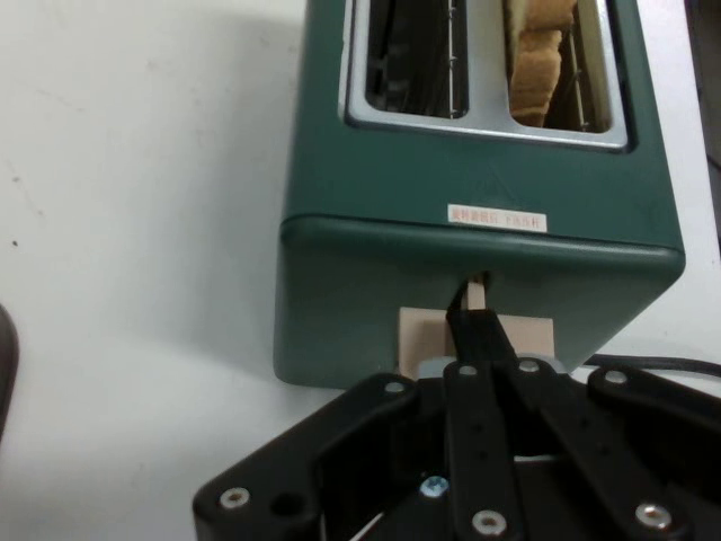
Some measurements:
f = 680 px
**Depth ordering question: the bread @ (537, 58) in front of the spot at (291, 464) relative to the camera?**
Nope

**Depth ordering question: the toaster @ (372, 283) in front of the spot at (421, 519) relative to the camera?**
Nope

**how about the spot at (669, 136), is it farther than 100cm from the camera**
Nope

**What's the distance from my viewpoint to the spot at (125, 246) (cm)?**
35.9cm

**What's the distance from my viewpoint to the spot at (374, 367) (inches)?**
11.7in

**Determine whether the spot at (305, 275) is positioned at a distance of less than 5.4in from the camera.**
Nope

